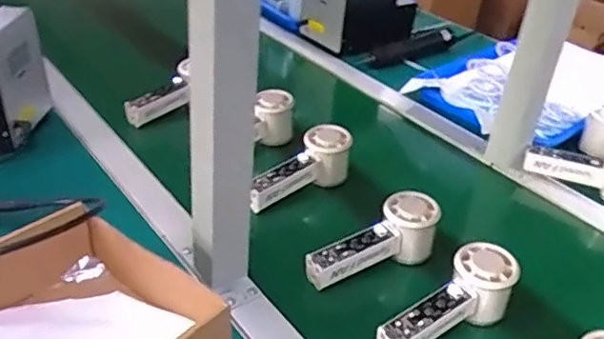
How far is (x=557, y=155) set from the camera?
78.2 cm

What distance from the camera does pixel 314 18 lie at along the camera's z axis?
1.086m

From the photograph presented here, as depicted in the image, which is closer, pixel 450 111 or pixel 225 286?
pixel 225 286

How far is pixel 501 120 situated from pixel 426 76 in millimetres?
199

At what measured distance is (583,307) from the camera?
1.953 ft

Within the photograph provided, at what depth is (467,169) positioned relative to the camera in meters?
0.897

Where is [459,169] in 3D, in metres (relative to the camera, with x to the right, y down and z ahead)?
(0.236, 0.001, 0.910)

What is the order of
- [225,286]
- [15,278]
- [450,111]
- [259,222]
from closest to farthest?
1. [15,278]
2. [225,286]
3. [259,222]
4. [450,111]

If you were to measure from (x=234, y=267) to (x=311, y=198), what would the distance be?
0.207 metres

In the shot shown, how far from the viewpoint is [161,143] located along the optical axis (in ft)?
2.874

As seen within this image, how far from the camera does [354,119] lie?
116.1 cm

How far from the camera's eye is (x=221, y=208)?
1.717 feet

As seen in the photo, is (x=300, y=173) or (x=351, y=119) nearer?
(x=300, y=173)

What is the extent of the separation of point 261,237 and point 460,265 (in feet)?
0.821

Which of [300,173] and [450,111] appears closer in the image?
[300,173]

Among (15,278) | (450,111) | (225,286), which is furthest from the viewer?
(450,111)

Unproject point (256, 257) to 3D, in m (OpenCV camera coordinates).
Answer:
(-0.054, 0.105, 0.722)

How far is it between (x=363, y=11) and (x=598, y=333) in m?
0.702

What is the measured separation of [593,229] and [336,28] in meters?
0.525

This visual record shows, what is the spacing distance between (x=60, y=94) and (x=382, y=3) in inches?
22.11

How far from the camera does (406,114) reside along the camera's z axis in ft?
3.280

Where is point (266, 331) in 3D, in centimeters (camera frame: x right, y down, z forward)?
(-3.3, 15.0, 56.1)

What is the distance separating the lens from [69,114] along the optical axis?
0.842 m
